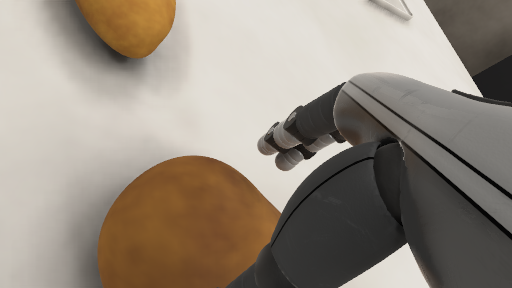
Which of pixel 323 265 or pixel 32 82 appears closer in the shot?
pixel 323 265

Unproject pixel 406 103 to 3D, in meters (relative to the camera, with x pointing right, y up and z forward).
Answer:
(0.041, 0.011, 0.090)

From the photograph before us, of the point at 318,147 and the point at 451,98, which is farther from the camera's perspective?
the point at 318,147

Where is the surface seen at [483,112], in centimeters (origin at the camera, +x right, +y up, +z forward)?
(4.7, 0.7, 6.9)

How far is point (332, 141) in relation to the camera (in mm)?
193

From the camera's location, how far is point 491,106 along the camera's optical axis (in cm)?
7.3

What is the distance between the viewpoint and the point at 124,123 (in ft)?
0.83

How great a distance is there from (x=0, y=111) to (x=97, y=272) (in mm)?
115

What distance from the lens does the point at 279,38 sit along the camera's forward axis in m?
0.46

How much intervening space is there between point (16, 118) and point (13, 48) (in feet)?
0.18

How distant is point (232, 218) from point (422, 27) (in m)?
1.10

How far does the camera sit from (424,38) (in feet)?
3.24

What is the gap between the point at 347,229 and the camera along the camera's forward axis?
0.08m

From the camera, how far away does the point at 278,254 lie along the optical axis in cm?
9.7

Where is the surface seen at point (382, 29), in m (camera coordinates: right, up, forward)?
(0.293, 0.265, 0.770)

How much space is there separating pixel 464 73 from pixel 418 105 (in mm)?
1238

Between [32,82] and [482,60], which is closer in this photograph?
[32,82]

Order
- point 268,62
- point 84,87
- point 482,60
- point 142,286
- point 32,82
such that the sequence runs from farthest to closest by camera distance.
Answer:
1. point 482,60
2. point 268,62
3. point 84,87
4. point 32,82
5. point 142,286

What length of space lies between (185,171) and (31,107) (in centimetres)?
11.7

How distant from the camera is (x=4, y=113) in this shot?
20.5 cm

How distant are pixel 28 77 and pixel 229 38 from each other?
0.22m

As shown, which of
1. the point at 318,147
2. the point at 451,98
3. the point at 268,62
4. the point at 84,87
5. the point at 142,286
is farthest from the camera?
the point at 268,62

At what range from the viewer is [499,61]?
1603 mm
